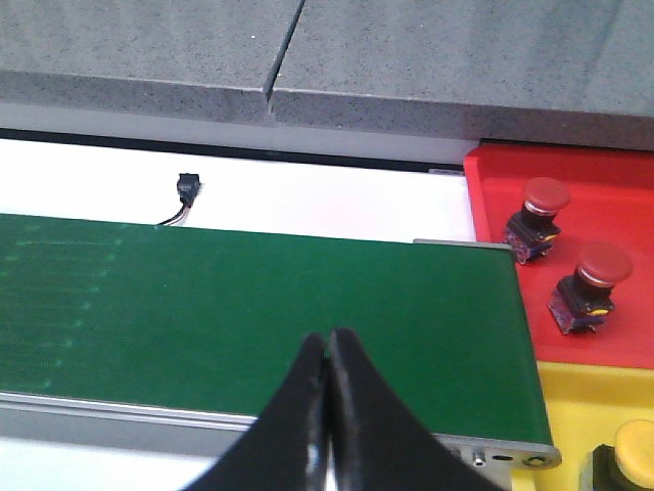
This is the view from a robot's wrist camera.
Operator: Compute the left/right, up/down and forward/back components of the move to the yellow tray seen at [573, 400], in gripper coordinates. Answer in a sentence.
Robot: You'd move 0.18m right, 0.18m down and 0.21m forward.
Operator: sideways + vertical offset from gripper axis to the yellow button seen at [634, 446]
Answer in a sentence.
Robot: The gripper should go 0.17m right and 0.14m down.
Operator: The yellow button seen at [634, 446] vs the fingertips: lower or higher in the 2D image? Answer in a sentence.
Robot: The yellow button seen at [634, 446] is lower in the 2D image.
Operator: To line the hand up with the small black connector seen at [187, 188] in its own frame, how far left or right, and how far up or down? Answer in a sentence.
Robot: It's 0.15m left and 0.07m down.
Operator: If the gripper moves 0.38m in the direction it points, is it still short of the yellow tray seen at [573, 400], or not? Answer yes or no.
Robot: no
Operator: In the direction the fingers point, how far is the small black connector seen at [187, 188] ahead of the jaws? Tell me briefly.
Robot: 0.40m along the approach axis.
